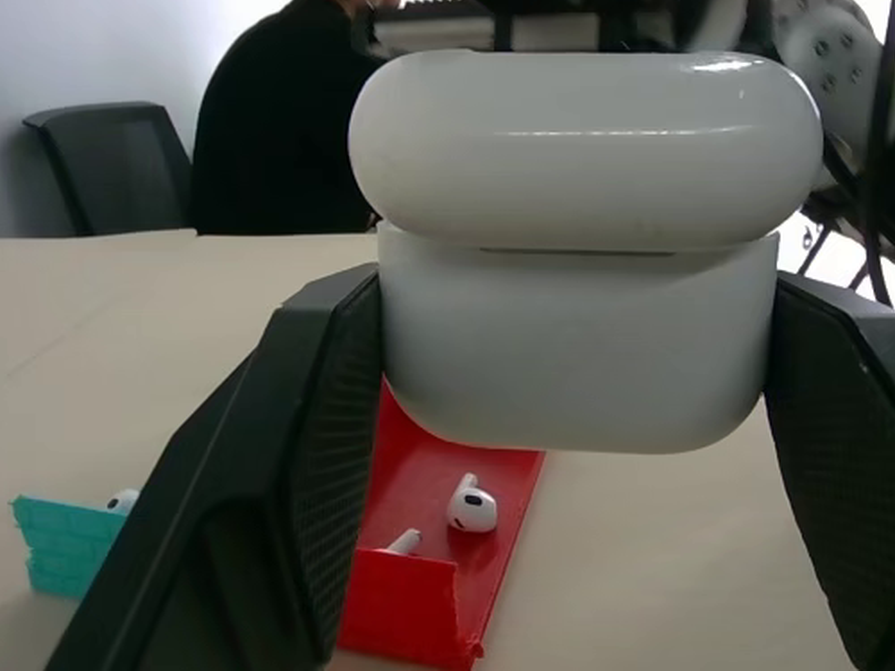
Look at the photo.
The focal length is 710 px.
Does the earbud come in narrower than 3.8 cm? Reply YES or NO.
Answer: YES
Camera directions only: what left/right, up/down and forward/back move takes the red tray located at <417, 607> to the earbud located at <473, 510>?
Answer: right: 1 cm, up: 0 cm, forward: 6 cm
